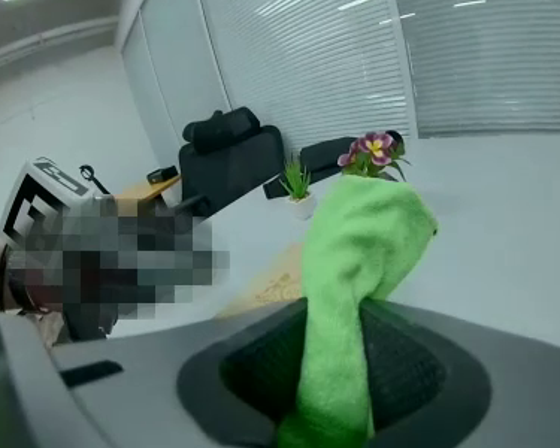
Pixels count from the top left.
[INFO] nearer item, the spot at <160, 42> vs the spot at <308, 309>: The spot at <308, 309>.
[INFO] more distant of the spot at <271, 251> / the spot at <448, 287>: The spot at <271, 251>.
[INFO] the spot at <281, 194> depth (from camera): 24.7in.
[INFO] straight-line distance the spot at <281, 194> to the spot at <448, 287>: 19.0in.
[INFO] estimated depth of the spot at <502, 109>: 16.9in.
